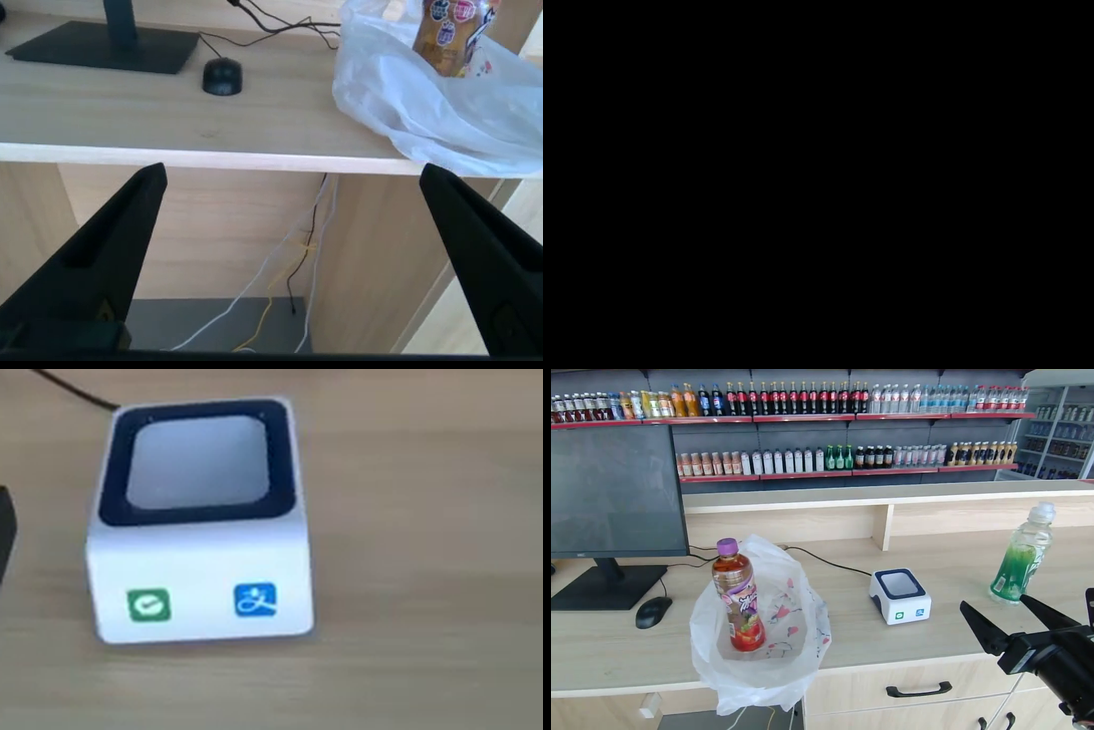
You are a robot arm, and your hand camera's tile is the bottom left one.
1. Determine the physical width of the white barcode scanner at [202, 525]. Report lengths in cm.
9.1 cm
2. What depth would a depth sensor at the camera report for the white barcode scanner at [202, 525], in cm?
28.7 cm
